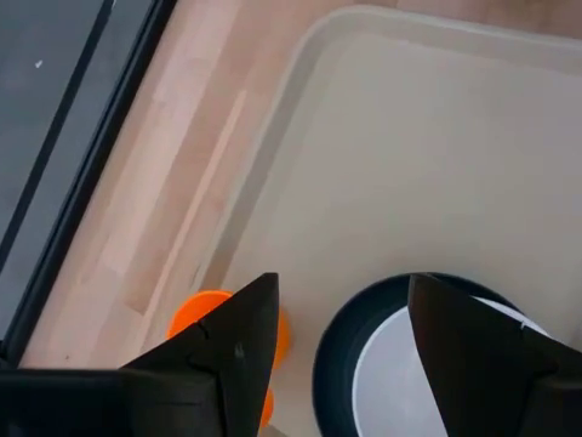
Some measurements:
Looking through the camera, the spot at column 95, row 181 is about 52 cm away.
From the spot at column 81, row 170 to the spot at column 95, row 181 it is 2 cm.
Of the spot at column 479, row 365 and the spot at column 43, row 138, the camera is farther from the spot at column 43, row 138.
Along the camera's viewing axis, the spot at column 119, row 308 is 47 cm out.
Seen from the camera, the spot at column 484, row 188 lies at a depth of 36 cm.
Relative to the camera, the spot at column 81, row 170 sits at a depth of 51 cm.
